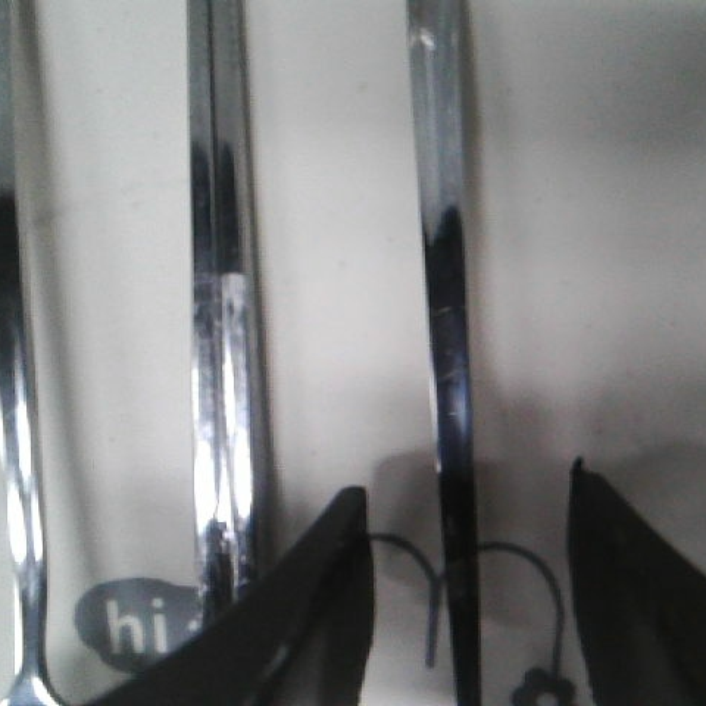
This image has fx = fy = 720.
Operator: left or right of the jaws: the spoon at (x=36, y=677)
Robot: left
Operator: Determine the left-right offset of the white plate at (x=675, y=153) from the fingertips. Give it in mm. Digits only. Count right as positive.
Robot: 34
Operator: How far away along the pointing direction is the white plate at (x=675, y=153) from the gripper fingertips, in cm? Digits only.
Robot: 3.1
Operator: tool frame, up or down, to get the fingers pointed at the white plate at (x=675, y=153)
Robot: up
